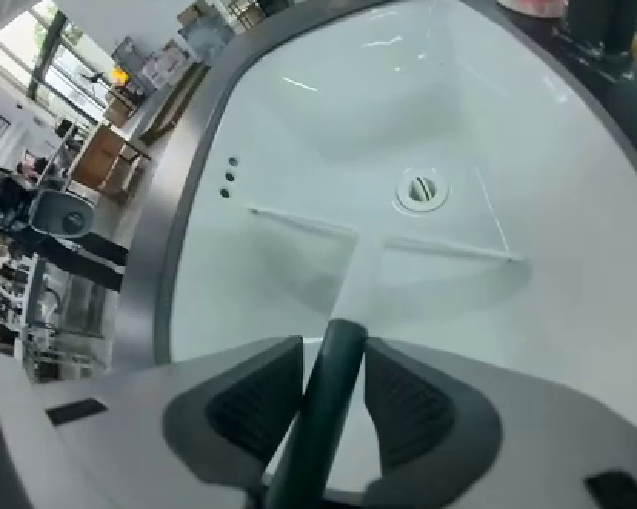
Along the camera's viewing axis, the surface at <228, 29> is two hundred forty-five centimetres out.
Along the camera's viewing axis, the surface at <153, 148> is two hundred forty-eight centimetres out.
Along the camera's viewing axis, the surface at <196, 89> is two hundred sixty centimetres out.
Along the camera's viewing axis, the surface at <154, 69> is two hundred fifty-six centimetres out.
